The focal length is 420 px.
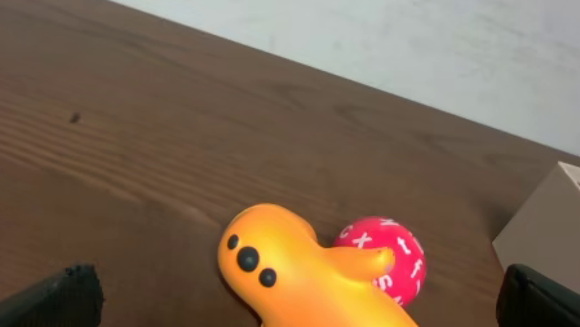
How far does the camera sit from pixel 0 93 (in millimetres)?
360

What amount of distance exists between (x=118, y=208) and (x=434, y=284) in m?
0.25

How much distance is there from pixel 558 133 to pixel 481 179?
229 millimetres

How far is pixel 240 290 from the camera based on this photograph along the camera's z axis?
0.24m

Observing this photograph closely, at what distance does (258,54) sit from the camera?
58.1 cm

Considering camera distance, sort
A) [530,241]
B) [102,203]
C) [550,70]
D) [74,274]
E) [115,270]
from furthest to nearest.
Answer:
[550,70] → [530,241] → [102,203] → [115,270] → [74,274]

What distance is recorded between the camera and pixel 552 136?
0.63 meters

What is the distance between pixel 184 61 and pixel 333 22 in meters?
0.21

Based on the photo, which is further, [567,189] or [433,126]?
[433,126]

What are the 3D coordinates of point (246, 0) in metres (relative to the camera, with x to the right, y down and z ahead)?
(-0.059, -0.220, 0.554)

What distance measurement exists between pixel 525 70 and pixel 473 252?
321 millimetres

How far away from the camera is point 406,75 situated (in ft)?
1.95

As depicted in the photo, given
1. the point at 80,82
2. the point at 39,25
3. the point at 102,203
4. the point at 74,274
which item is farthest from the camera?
the point at 39,25

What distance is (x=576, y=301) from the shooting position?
0.08 m

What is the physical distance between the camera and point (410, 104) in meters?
0.60

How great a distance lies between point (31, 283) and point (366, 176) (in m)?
0.30

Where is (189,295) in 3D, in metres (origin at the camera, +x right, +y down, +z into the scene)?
(-0.063, 0.082, 0.268)

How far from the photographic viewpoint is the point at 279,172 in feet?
1.29

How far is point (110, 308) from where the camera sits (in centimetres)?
24.6

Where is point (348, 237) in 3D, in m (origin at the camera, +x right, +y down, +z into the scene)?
(0.038, 0.048, 0.279)

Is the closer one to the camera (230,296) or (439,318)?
(230,296)

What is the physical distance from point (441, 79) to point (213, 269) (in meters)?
0.45
